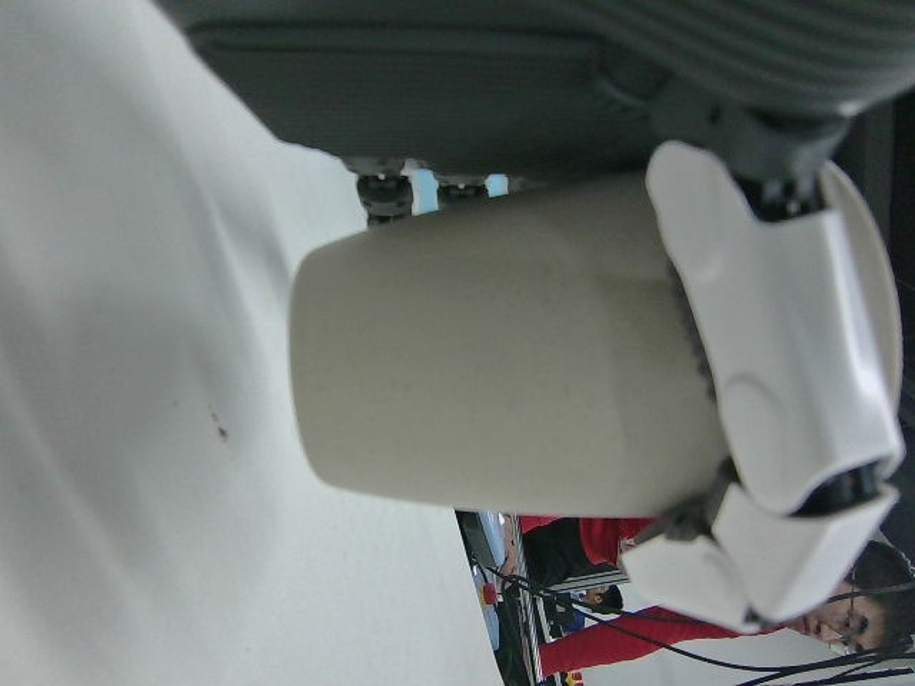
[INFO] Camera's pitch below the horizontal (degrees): 7 deg
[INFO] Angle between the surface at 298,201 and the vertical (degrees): 90 deg
